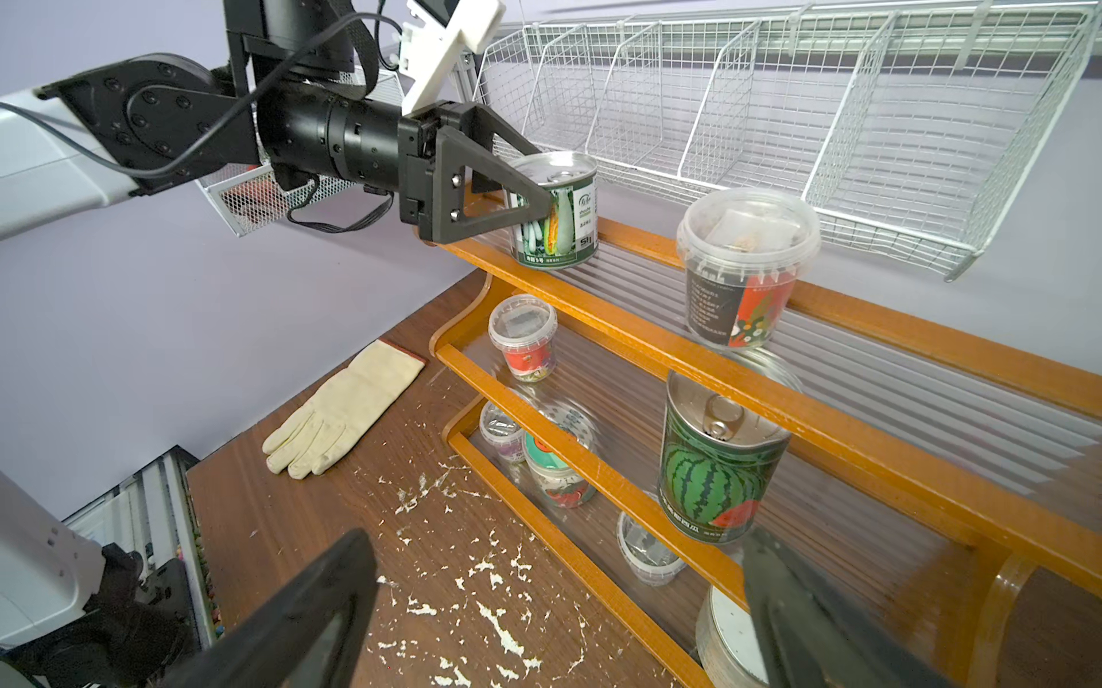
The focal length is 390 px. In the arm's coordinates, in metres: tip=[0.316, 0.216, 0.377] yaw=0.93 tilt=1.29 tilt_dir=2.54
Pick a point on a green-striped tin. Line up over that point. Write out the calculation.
Green-striped tin: at (714, 473)
Going straight down, the gripper lands: below the image
Gap right in the image: about 0.077 m
Gap up in the image: about 0.079 m
Image right, in the arm's axes = (cos(yaw), sin(yaw)) = (cos(0.93), sin(0.93)) = (0.598, 0.802)
Image up, in the arm's axes = (-sin(yaw), cos(yaw)) = (-0.802, 0.598)
Move = gap right * image right + gap up * image up = 0.077 * (0.598, 0.802) + 0.079 * (-0.802, 0.598) = (-0.017, 0.109) m
New position = tip + move = (0.316, 0.216) + (-0.017, 0.109) = (0.299, 0.325) m
Distance to move = sqrt((-0.017)^2 + 0.109^2) = 0.110 m
Lined up before the move (within 0.02 m)? 0.110 >= 0.02, so no
